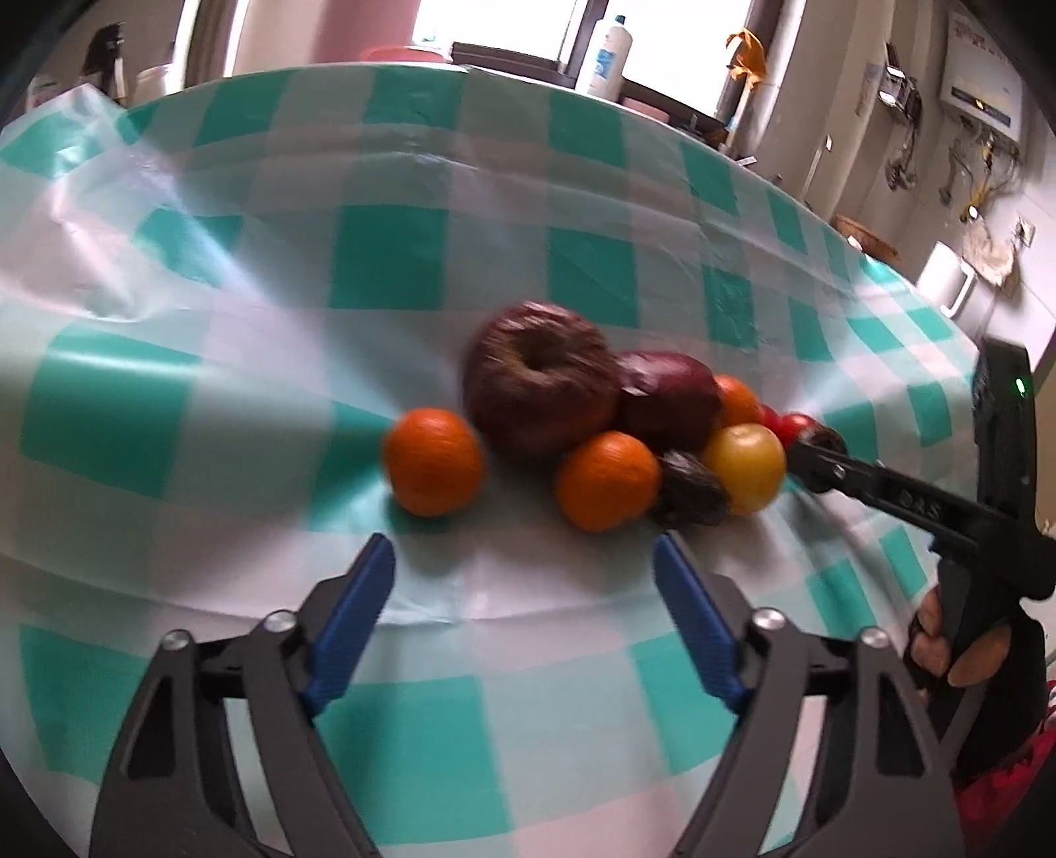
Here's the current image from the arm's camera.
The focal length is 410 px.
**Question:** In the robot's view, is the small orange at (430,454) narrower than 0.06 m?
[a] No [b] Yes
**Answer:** [b] Yes

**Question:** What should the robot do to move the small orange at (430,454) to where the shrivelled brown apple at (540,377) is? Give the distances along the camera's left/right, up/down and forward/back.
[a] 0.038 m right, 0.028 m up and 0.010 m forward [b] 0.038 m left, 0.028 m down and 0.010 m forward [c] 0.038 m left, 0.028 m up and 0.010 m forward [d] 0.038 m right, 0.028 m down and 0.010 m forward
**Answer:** [a] 0.038 m right, 0.028 m up and 0.010 m forward

